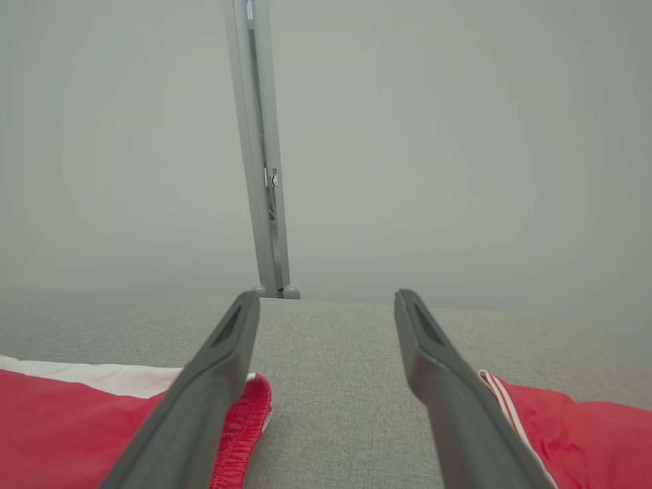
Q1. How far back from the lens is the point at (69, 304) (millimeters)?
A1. 442mm, roughly.

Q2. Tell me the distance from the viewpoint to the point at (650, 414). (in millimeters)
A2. Depth: 243mm.

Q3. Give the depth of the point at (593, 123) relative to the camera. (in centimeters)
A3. Around 52.6cm.

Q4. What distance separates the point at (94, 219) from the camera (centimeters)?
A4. Roughly 75.6cm from the viewpoint.

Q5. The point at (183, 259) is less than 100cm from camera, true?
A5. Yes

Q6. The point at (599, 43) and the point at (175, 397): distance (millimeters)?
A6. Roughly 698mm.

